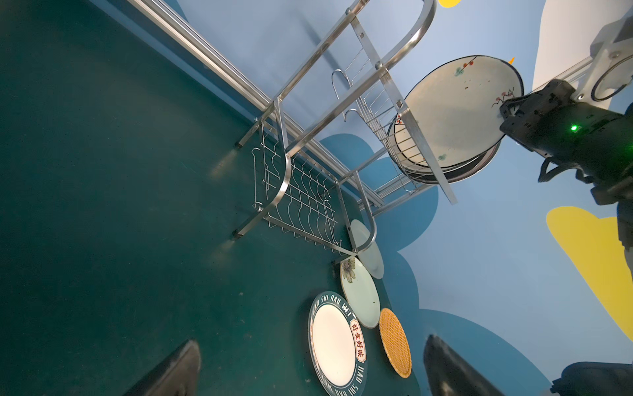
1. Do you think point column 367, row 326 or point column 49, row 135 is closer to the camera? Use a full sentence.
In the comparison between point column 367, row 326 and point column 49, row 135, the closer to the camera is point column 49, row 135.
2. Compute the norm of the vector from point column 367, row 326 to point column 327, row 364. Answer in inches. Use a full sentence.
The distance of point column 367, row 326 from point column 327, row 364 is about 7.7 inches.
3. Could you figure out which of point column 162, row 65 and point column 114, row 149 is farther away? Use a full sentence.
Of point column 162, row 65 and point column 114, row 149, the one with the larger depth is point column 162, row 65.
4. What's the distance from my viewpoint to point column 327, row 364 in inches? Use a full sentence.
Seen from the camera, point column 327, row 364 lies at a depth of 16.7 inches.
